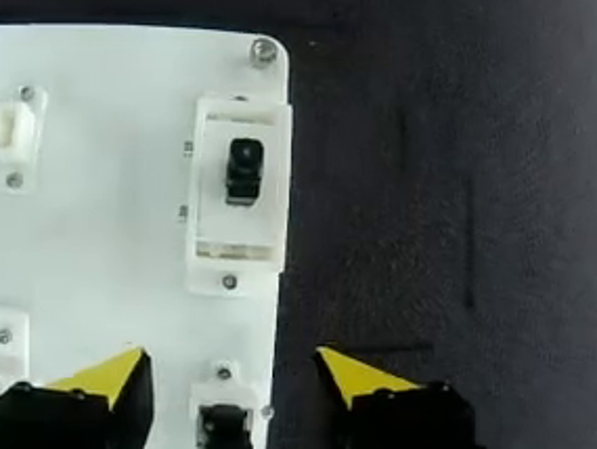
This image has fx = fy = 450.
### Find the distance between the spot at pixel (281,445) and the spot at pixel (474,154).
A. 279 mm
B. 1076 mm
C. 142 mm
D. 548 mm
C.

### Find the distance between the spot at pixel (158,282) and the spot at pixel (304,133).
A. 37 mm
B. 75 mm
B.

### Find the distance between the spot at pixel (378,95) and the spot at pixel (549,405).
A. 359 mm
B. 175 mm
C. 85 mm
B.

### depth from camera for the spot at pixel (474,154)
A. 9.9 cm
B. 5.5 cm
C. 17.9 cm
C.

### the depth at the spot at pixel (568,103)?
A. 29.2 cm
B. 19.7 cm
B.

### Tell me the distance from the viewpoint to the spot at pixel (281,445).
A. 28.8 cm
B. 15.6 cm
B.

